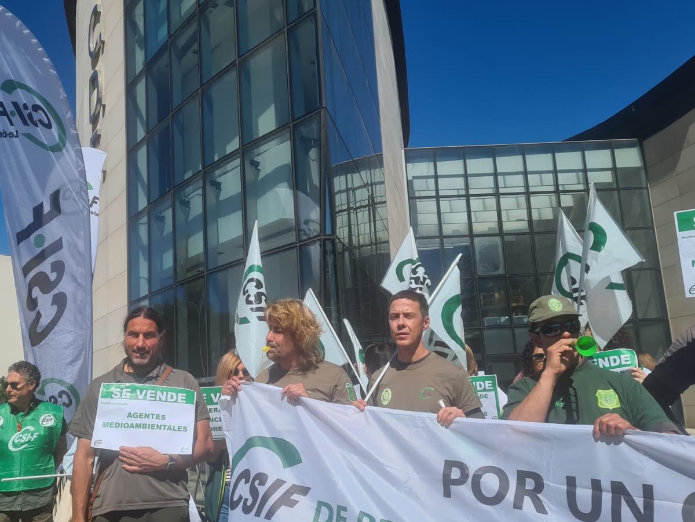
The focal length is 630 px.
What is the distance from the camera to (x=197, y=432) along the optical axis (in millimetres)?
3273

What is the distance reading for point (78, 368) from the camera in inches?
164

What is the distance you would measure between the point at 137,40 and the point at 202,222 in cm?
666

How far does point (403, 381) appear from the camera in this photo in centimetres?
331

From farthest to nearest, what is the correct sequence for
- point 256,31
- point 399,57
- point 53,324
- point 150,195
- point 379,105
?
point 399,57, point 379,105, point 150,195, point 256,31, point 53,324

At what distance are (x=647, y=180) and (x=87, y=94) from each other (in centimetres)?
1922

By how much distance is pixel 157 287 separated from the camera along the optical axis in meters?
14.6

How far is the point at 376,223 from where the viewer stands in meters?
15.0

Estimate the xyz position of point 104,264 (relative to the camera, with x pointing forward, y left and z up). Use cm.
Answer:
(1766, 693, -9)

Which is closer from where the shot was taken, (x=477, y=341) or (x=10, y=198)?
(x=10, y=198)

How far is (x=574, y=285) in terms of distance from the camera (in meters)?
7.29

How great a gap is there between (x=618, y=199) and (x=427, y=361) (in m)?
21.6

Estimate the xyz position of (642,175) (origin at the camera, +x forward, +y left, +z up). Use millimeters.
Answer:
(22760, -10264, 2980)

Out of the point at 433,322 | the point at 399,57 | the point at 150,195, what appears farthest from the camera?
the point at 399,57

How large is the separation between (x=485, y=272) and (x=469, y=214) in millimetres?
2242

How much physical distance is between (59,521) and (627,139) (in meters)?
22.1

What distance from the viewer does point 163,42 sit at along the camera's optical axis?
1502 centimetres

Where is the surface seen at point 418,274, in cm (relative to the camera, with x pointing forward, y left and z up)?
(786, -87, -16)

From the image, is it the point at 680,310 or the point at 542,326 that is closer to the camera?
the point at 542,326

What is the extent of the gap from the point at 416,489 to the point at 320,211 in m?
7.74

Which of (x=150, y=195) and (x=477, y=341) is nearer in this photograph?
(x=150, y=195)

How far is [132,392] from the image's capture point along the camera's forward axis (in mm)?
3125

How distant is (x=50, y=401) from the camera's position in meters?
4.24
